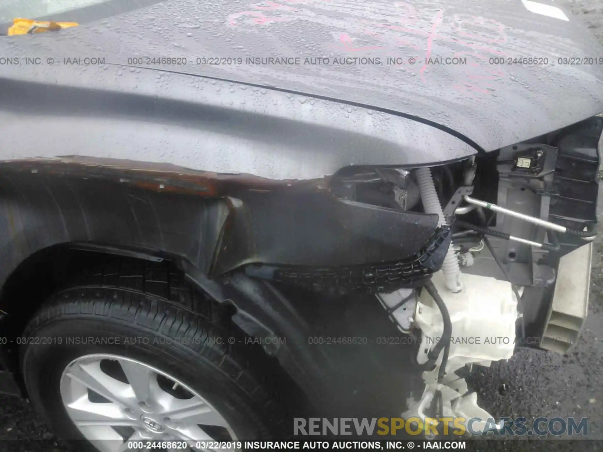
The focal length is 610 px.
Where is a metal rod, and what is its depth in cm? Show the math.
Position in the image: (515, 215)
Edge pixels: (462, 197), (566, 231)
Size in pixels = √((566 − 462)² + (231 − 197)²) = 109 px
True size ≈ 27.8 cm
Depth = focal length × true size ÷ size in pixels = 610 × 27.8 ÷ 109 = 155.6 cm
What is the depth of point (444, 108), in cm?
138.8
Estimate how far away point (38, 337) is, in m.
1.54
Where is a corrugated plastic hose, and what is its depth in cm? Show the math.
Position in the image: (437, 209)
Edge pixels: (421, 168), (458, 291)
Size in pixels = √((458 − 421)² + (291 − 168)²) = 128 px
True size ≈ 32.2 cm
Depth = focal length × true size ÷ size in pixels = 610 × 32.2 ÷ 128 = 153.5 cm
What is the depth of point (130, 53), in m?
1.39
